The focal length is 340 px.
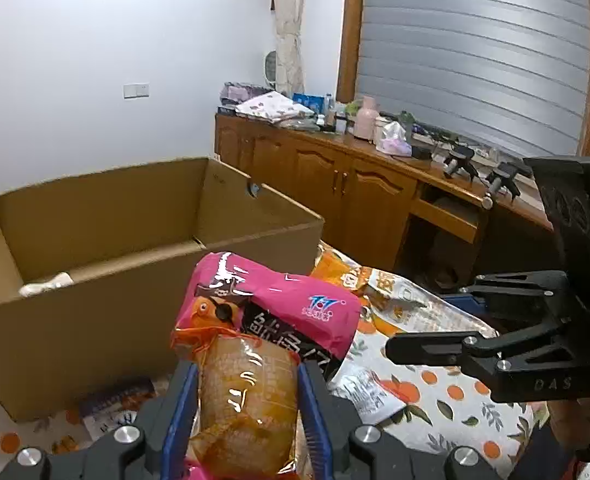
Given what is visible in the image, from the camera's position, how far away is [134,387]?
0.224 metres

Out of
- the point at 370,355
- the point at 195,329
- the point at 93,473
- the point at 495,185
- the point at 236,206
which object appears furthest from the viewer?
the point at 495,185

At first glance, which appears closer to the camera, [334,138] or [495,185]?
[495,185]

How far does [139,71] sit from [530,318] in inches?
87.10

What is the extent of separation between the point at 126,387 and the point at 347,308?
19.5 centimetres

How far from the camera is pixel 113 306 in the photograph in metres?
0.195

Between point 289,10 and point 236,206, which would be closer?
point 236,206

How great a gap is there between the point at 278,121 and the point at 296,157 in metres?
0.241

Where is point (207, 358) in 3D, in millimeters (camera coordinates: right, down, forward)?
(-32, 43, 115)

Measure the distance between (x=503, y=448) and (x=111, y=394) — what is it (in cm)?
36.2

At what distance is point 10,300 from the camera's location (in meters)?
0.143

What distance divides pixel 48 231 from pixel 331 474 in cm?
41.7

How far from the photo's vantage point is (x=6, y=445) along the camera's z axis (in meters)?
0.150

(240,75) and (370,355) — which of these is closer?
(370,355)

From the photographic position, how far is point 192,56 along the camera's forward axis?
6.345ft

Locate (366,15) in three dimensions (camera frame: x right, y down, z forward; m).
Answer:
(0.484, -1.394, 1.710)

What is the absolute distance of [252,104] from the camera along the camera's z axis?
1.962 m

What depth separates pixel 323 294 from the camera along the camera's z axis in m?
0.144

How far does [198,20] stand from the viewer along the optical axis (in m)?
1.835

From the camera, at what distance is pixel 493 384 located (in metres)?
0.125

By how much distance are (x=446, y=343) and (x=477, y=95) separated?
5.655 ft

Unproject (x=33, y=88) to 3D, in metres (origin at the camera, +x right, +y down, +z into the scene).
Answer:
(-1.403, -0.922, 1.316)

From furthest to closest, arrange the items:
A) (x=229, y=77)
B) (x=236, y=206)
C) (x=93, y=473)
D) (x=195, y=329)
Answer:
(x=229, y=77)
(x=236, y=206)
(x=195, y=329)
(x=93, y=473)
